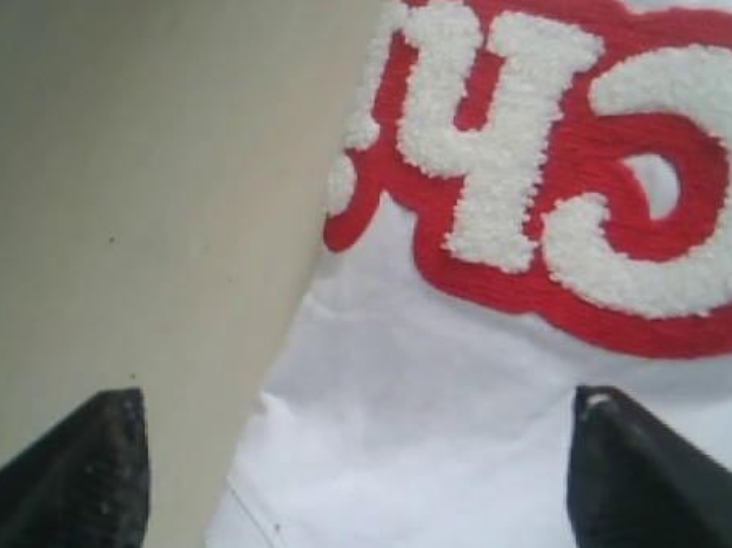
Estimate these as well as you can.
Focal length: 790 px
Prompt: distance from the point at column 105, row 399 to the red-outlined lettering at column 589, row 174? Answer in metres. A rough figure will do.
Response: Approximately 0.16 m

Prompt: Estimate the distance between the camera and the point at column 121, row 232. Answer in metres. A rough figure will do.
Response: Approximately 0.31 m

